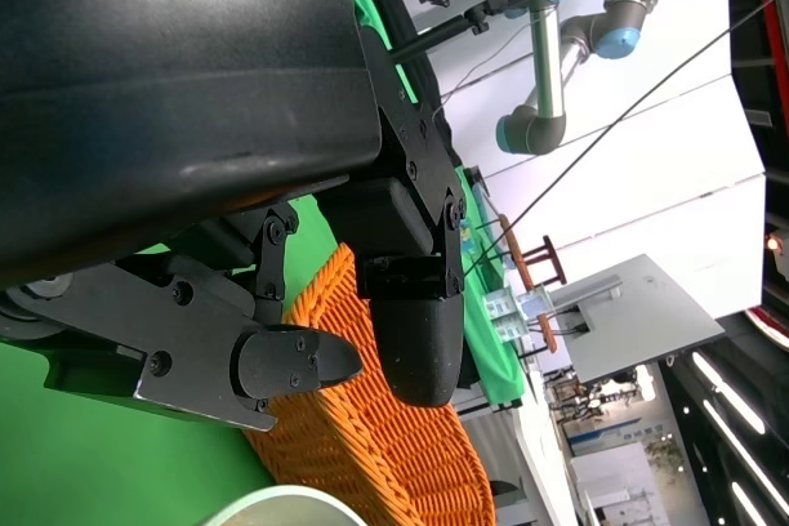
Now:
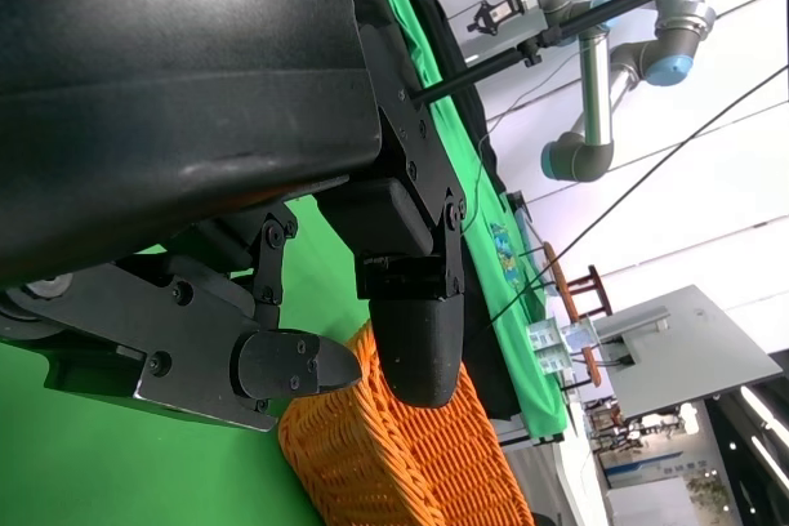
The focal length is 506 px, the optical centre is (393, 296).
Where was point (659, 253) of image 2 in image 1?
[612, 224]
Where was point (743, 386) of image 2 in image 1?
[693, 351]
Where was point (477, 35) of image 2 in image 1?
[429, 7]
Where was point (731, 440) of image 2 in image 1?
[685, 404]
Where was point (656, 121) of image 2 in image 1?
[607, 95]
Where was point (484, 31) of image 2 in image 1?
[436, 3]
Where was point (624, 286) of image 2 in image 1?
[579, 257]
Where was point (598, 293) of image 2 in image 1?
[553, 262]
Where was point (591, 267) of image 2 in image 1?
[545, 237]
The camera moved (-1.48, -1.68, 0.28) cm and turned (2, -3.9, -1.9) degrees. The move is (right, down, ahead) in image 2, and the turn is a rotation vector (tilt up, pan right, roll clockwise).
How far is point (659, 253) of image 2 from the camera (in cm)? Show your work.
In image 1: (612, 224)
Lens distortion: small
Without the rotation = (612, 224) rotated by (-2, 3.9, 1.9) degrees = (655, 248)
Parallax in y = 248 − 253 = -5 px, too small to triangulate
Estimated depth ≈ 189.0 cm
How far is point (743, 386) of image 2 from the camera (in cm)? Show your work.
In image 1: (693, 351)
Lens distortion: small
Without the rotation = (693, 351) rotated by (-2, 3.9, 1.9) degrees = (741, 383)
Parallax in y = 383 − 386 = -3 px, too small to triangulate
Estimated depth ≈ 114.4 cm
